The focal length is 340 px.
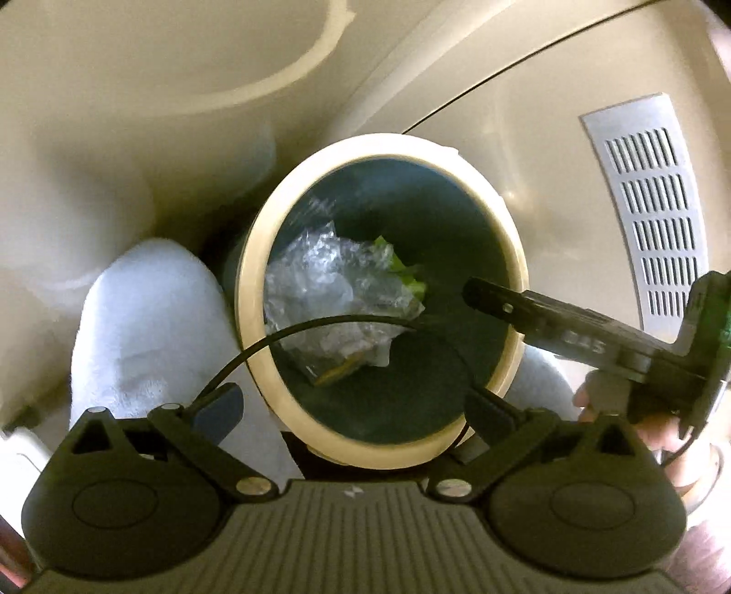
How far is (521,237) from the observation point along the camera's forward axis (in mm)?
351

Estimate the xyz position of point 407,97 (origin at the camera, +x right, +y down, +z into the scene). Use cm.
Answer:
(5.4, -23.3, 32.6)

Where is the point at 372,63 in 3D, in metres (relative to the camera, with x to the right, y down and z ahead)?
(0.009, -0.174, 0.199)

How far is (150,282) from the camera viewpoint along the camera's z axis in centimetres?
18.9

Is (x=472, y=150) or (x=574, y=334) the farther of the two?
(x=472, y=150)

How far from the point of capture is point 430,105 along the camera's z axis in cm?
31.4

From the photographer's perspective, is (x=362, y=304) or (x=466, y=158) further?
(x=362, y=304)

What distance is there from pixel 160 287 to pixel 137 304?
0.065ft

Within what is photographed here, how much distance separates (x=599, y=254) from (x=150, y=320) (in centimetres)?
37.9

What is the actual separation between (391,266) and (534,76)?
0.308 meters

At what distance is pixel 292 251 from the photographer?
1.495ft

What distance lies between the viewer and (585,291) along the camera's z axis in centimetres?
31.9

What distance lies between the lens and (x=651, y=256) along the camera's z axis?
22.2 cm

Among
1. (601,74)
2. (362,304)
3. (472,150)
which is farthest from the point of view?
(362,304)

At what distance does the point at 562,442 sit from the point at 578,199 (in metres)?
0.271

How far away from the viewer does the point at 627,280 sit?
262 millimetres

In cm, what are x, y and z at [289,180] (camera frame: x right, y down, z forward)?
(-4.8, -8.7, 22.1)

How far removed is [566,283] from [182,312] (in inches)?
14.71

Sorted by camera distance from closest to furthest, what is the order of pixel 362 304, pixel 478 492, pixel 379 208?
pixel 478 492, pixel 379 208, pixel 362 304

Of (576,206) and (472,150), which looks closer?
(576,206)

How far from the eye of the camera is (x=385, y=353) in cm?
45.5

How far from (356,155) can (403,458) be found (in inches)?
9.55

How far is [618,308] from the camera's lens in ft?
0.949
